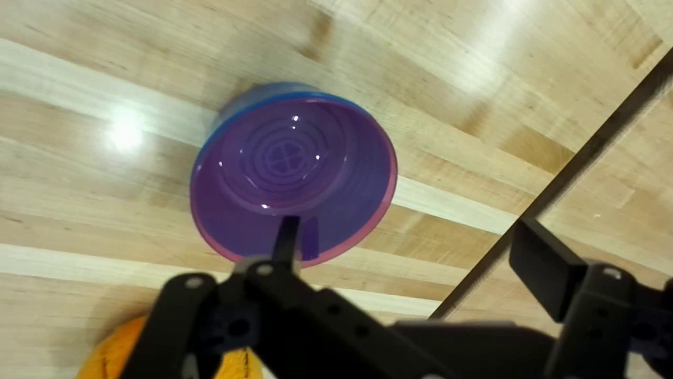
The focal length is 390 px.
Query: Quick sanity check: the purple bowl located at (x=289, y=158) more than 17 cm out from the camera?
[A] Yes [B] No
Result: [A] Yes
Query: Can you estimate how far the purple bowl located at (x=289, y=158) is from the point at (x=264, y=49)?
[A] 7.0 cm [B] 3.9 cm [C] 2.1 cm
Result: [A] 7.0 cm
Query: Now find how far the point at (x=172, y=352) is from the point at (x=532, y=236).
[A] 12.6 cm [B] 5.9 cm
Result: [A] 12.6 cm
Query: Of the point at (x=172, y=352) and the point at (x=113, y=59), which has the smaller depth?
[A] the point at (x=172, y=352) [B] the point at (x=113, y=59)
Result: [A] the point at (x=172, y=352)
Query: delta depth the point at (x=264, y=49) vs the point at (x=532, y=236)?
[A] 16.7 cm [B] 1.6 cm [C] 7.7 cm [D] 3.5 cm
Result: [C] 7.7 cm
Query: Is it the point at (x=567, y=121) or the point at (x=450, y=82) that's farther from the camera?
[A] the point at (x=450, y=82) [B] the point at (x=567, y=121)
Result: [B] the point at (x=567, y=121)
